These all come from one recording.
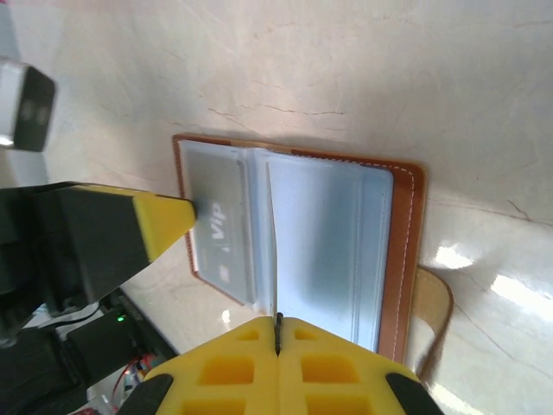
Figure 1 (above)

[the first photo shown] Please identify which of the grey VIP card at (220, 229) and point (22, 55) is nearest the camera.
Between the grey VIP card at (220, 229) and point (22, 55), the one more in the foreground is the grey VIP card at (220, 229).
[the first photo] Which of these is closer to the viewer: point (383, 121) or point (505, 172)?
Comparing point (383, 121) and point (505, 172), the smaller distance from the camera belongs to point (505, 172).
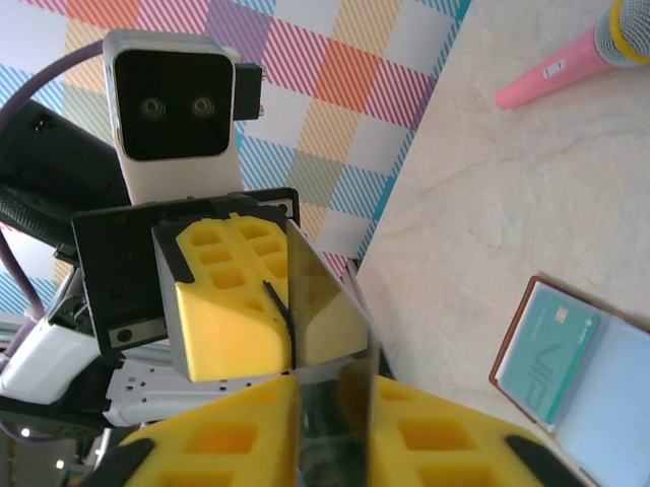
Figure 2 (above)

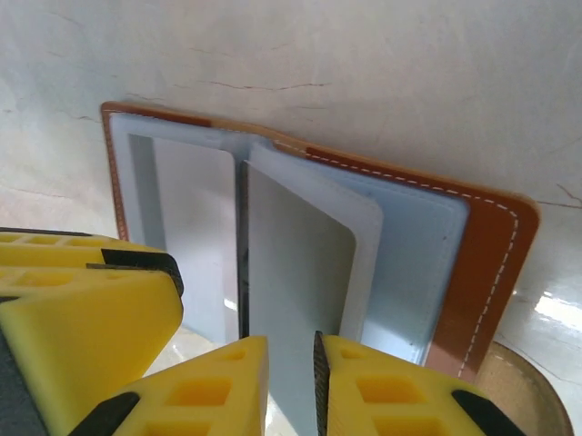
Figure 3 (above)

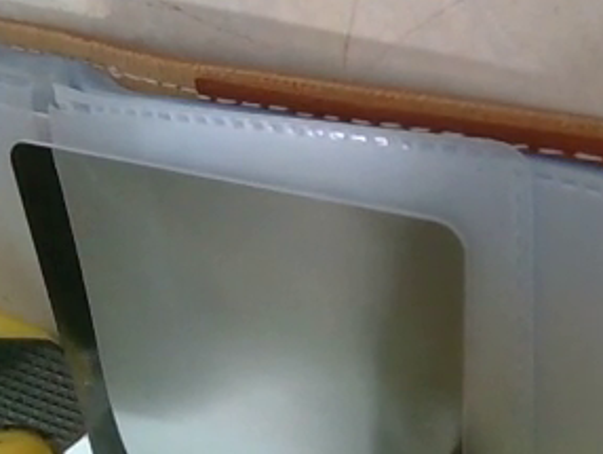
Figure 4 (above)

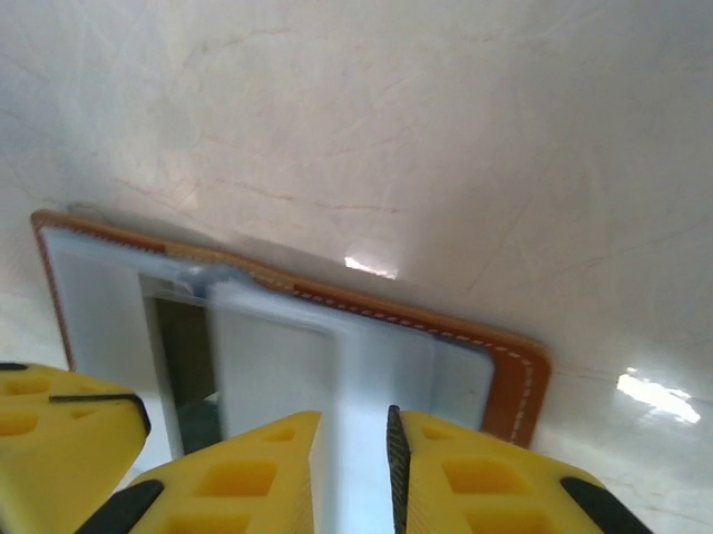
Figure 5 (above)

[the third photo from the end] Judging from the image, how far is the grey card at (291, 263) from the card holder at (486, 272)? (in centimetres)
The vector from the grey card at (291, 263) to the card holder at (486, 272) has a length of 4.8 cm.
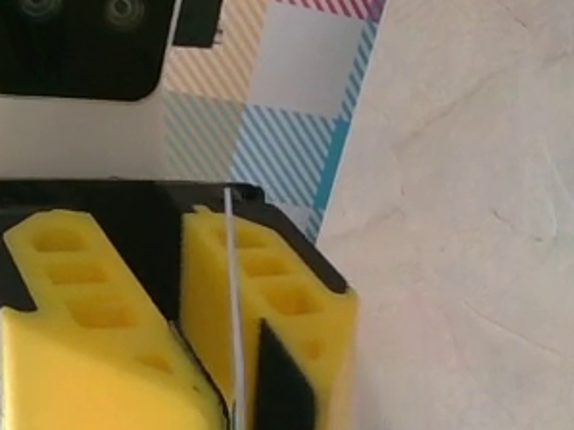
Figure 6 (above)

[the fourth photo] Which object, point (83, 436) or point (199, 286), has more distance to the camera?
When point (83, 436) and point (199, 286) are compared by camera distance, the farther is point (83, 436).
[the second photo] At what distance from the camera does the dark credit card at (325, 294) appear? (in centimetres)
The estimated depth of the dark credit card at (325, 294) from the camera is 7.7 cm.
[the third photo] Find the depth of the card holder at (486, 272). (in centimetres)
Along the camera's viewing axis, the card holder at (486, 272) is 8.0 cm out.
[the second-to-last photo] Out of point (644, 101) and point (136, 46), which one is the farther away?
Measured from the camera, the farther of point (644, 101) and point (136, 46) is point (136, 46).
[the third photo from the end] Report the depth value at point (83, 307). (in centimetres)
Point (83, 307) sits 11.2 cm from the camera.
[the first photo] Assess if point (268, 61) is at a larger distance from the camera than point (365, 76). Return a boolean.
true
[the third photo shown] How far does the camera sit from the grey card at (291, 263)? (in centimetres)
From the lens, the grey card at (291, 263) is about 9.9 cm away.
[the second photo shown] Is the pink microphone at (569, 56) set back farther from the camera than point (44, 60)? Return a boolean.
false
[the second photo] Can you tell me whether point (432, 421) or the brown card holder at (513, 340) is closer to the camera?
Of point (432, 421) and the brown card holder at (513, 340), the lower depth value goes to point (432, 421).
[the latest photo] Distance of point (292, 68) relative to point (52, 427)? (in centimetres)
distance from point (52, 427) to point (292, 68) is roughly 57.8 cm
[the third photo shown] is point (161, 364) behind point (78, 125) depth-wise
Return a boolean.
true
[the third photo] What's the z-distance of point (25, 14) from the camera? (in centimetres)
Relative to the camera, point (25, 14) sits at a depth of 15.9 cm.
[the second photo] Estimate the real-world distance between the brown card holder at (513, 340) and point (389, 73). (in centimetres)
Going straight from the brown card holder at (513, 340) to point (389, 73) covers 46.0 cm.
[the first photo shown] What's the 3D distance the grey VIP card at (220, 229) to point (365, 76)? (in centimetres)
The direct distance between the grey VIP card at (220, 229) and point (365, 76) works out to 11.6 cm.
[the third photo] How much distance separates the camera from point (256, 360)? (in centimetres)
Seen from the camera, point (256, 360) lies at a depth of 7.5 cm.
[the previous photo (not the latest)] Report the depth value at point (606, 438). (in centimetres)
In camera coordinates, point (606, 438) has a depth of 8.9 cm.
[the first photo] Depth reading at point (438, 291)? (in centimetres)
The distance from the camera to point (438, 291) comes out to 12.5 cm.
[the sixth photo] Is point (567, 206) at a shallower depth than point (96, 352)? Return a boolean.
false
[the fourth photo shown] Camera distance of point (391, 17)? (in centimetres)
Point (391, 17) sits 7.4 cm from the camera.
